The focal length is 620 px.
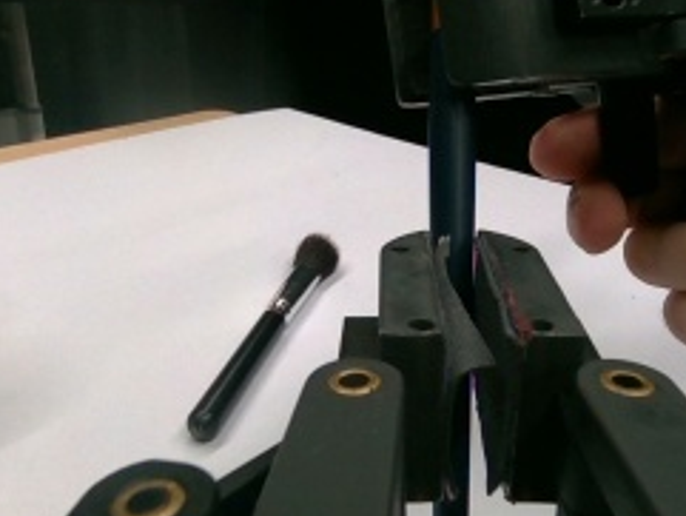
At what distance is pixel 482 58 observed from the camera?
96 mm

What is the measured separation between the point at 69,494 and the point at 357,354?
0.515 feet

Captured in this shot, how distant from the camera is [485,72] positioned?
96 mm

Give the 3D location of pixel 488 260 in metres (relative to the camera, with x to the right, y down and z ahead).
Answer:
(0.023, 0.000, 0.096)

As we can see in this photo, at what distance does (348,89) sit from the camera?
1.49 m

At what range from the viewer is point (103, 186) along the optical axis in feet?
1.42

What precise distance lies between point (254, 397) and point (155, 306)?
8.4 cm

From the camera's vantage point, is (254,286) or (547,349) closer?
(547,349)

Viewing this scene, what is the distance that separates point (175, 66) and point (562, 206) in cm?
213.2

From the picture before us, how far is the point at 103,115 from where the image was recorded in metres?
2.16

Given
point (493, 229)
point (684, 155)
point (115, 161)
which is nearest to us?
point (684, 155)

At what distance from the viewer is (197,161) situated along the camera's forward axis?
497 millimetres

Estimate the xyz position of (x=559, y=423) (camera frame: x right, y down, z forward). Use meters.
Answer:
(0.028, 0.021, 0.077)

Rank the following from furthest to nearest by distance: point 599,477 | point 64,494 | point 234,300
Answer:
point 234,300
point 64,494
point 599,477

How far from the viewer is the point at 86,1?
49.84 inches

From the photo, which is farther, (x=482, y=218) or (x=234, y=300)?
(x=482, y=218)

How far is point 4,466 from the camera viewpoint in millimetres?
209

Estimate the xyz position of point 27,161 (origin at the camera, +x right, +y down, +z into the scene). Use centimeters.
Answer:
(-22.8, -7.0, 46.7)

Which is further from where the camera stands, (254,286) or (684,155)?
(254,286)

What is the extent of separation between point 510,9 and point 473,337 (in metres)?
0.05

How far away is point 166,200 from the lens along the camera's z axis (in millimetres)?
421

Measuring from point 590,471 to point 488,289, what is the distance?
3.2 cm

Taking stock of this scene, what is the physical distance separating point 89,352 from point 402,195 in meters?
0.26
